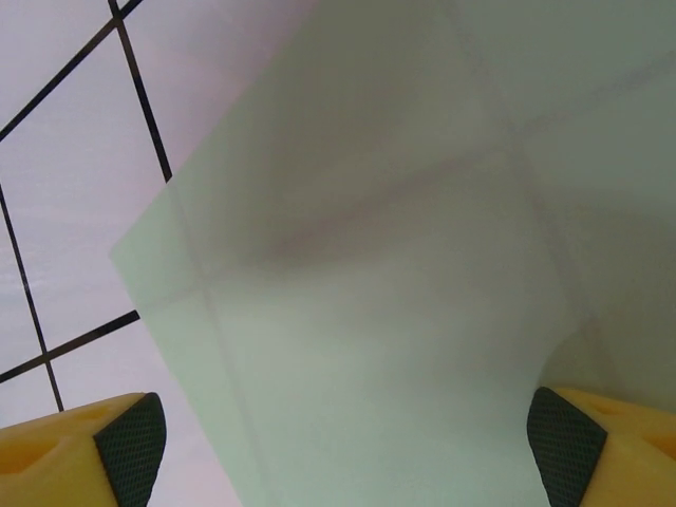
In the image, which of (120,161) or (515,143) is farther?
(120,161)

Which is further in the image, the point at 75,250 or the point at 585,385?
the point at 75,250

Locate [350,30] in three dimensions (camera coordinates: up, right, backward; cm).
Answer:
(5.8, 0.3, -10.6)

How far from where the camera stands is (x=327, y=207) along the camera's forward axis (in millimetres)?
112

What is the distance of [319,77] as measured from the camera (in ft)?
0.364

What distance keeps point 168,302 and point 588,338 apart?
0.124 metres

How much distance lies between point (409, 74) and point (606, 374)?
0.080m

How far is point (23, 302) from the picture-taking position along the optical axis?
0.184 m

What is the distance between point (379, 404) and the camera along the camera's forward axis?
0.110 metres

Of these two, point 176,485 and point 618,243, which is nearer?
point 618,243

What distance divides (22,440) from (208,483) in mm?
83

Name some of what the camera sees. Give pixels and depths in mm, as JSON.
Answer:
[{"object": "paper", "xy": [370, 264], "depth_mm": 108}]

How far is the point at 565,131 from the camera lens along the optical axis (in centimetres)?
8.6

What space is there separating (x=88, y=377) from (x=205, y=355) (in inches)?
2.62

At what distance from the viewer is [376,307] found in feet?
0.355

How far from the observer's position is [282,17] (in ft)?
0.376

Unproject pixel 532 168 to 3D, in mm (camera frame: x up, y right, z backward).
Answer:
(19, 42, -90)

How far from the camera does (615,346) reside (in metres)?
0.085
